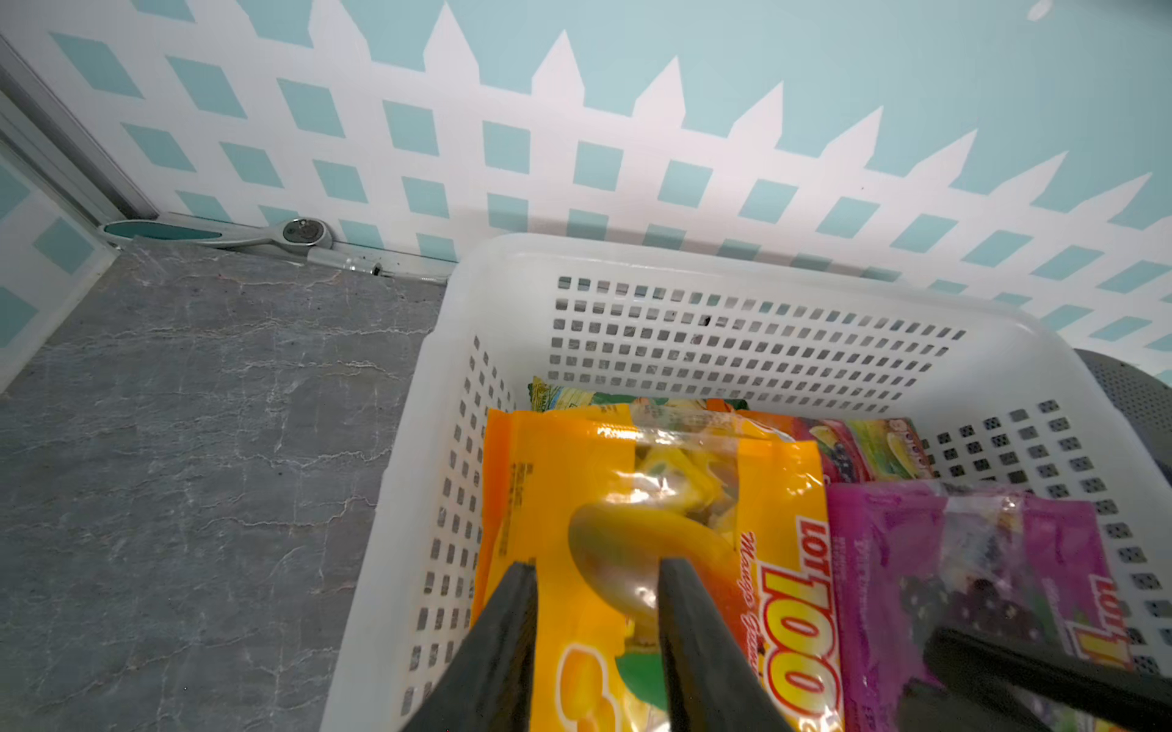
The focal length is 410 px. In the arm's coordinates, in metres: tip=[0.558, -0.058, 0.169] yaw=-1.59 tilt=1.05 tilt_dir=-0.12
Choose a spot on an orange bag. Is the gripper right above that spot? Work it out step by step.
Orange bag: at (551, 482)
Where the gripper would land: (562, 605)
Gap right in the picture: about -0.006 m
Gap up in the picture: about 0.042 m
Picture right, in the arm's axes = (cos(yaw), sin(yaw)) = (cos(-1.59), sin(-1.59)) = (-0.019, -1.000)
Picture up, in the arm's axes = (-sin(yaw), cos(yaw)) = (1.000, -0.019)
Move = gap right * picture right + gap up * picture up = -0.006 * (-0.019, -1.000) + 0.042 * (1.000, -0.019) = (0.042, 0.005) m
Target = tip + move = (0.558, -0.058) + (0.042, 0.005) = (0.600, -0.053) m
Length of the move = sqrt(0.042^2 + 0.005^2) = 0.042 m
Lined up (within 0.02 m)? 0.042 >= 0.02, so no
